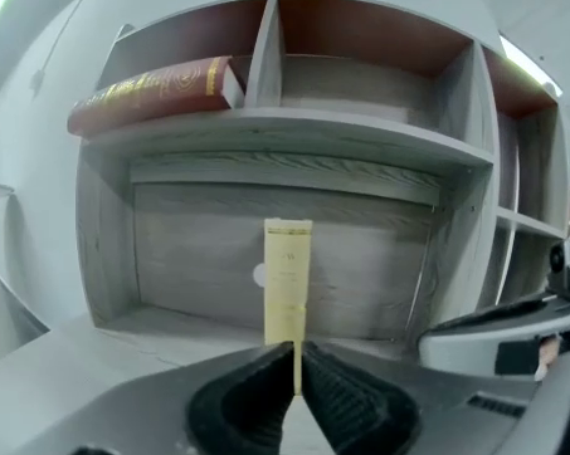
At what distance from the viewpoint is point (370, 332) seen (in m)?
0.32

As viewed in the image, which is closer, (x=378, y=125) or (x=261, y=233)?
(x=378, y=125)

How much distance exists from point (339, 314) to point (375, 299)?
2.99 inches

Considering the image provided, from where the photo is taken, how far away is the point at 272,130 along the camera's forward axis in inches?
8.60

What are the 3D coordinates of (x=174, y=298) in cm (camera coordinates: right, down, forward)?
(-24.5, 14.9, 37.0)

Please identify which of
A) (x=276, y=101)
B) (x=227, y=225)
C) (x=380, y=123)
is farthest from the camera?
(x=227, y=225)

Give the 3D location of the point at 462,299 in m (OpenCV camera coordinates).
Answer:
(0.240, 0.093, 0.183)

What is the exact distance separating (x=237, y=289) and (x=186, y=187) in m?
0.22

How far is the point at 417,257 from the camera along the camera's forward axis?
30.0 centimetres

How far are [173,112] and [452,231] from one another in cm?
40.9

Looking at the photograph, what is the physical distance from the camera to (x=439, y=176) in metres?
0.26

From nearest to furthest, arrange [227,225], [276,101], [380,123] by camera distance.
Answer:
[380,123]
[276,101]
[227,225]

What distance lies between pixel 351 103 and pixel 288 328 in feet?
1.22

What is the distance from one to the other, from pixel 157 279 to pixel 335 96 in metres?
0.51

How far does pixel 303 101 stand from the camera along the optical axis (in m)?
0.31

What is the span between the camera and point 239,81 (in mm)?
201

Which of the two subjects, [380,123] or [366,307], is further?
[366,307]

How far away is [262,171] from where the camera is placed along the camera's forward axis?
307 mm

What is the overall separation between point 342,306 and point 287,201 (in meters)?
0.22

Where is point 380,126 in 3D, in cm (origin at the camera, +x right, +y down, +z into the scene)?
(9.6, -10.7, 17.3)

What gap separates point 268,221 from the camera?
182 mm

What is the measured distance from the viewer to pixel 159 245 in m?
0.36

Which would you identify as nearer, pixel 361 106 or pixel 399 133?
pixel 399 133
